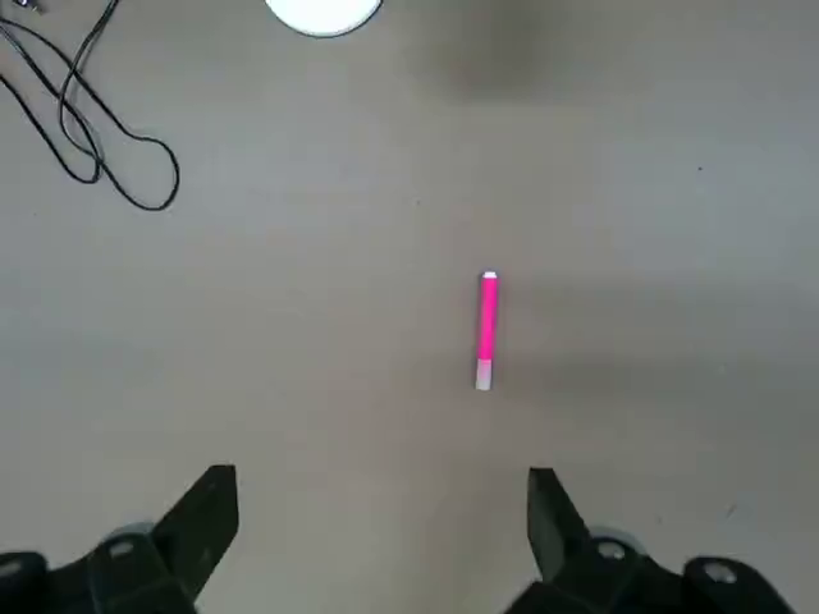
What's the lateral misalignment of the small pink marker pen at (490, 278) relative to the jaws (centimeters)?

8.6 cm right.

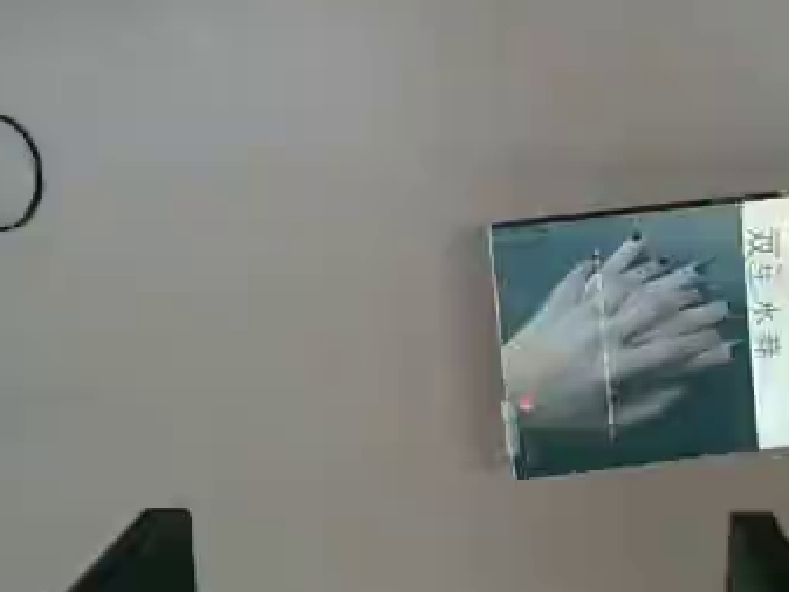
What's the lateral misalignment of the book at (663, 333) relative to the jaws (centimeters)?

9.6 cm right.

